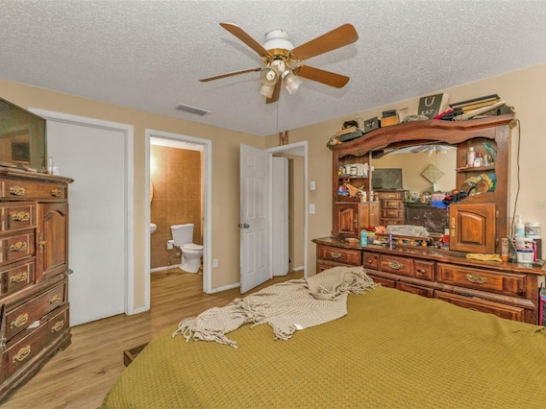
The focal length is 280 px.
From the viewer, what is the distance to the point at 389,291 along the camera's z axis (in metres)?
1.89

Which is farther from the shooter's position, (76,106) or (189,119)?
(189,119)

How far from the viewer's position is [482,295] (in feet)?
6.92

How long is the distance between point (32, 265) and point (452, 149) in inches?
141

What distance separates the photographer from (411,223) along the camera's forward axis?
9.50 ft

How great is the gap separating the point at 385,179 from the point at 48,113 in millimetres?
3416

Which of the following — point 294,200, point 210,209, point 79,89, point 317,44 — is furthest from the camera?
point 294,200

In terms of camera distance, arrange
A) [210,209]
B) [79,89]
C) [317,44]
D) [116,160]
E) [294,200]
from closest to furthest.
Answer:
[317,44] < [79,89] < [116,160] < [210,209] < [294,200]

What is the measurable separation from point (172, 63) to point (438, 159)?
98.0 inches

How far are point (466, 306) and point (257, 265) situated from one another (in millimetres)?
2616

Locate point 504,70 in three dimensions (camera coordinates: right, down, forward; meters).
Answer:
(1.81, -1.05, 2.29)

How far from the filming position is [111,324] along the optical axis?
291cm

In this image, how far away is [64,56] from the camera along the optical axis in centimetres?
196

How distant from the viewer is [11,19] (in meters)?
1.56

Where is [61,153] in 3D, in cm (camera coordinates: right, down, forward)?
(-211, -51, 273)

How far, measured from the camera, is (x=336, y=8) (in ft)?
4.94

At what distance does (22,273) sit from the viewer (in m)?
1.90

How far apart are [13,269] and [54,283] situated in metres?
0.46

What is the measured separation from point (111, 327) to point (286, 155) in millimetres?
3563

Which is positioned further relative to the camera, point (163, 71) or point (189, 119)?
point (189, 119)

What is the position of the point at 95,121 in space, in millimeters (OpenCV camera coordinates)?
(-1844, -863, 2862)

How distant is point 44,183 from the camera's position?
2.12 m

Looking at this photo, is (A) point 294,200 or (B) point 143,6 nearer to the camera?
(B) point 143,6
